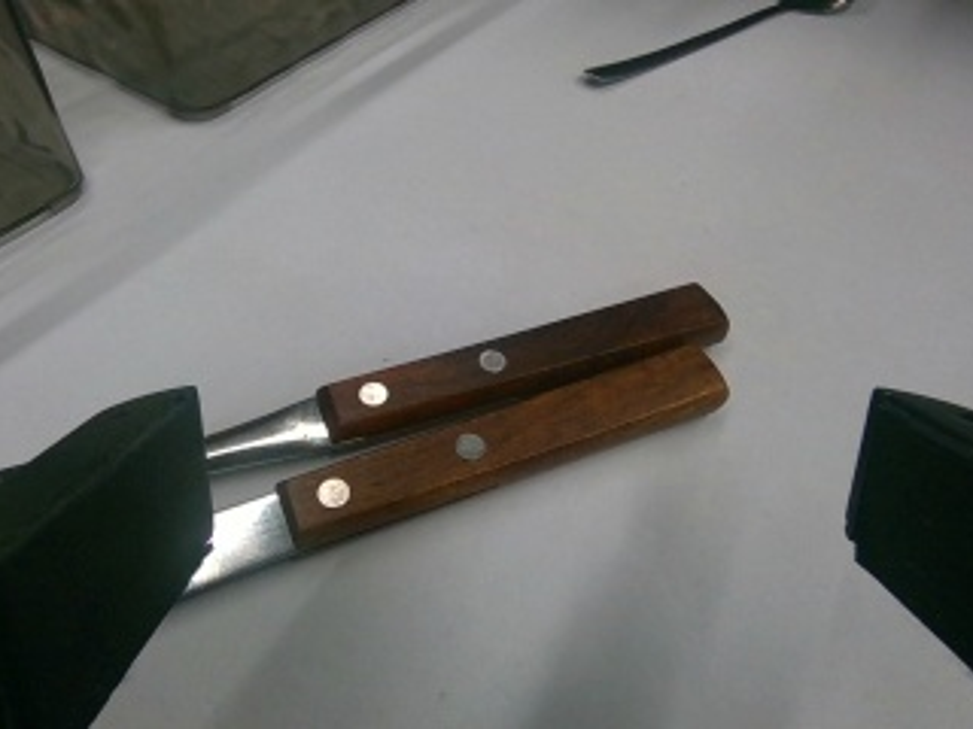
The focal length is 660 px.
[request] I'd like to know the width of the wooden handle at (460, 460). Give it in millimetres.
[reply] 14 mm.
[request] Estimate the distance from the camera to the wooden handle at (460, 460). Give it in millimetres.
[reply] 130 mm.
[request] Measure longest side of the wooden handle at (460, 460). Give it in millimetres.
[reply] 98 mm.
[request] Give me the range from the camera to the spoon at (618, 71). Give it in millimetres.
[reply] 243 mm.
